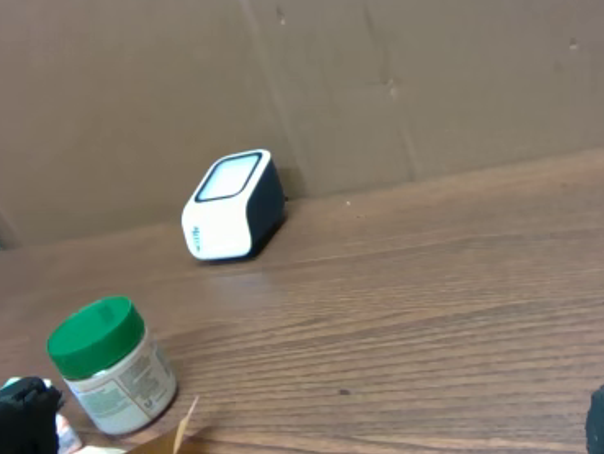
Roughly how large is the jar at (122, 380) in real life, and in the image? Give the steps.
Actual size ~ 9.9 cm
Edges: (79, 310), (148, 421)
Apparent size = sqrt((148 - 79)**2 + (421 - 310)**2) = 131 px
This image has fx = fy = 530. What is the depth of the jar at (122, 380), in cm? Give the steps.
Depth = focal length * actual size / apparent size = 530 * 9.9 / 131 = 40.1 cm
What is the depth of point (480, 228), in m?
0.497
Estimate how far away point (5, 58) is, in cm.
78.5
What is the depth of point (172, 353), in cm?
47.5
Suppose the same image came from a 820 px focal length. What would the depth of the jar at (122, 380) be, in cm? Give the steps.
Depth = focal length * actual size / apparent size = 820 * 9.9 / 131 = 62.0 cm
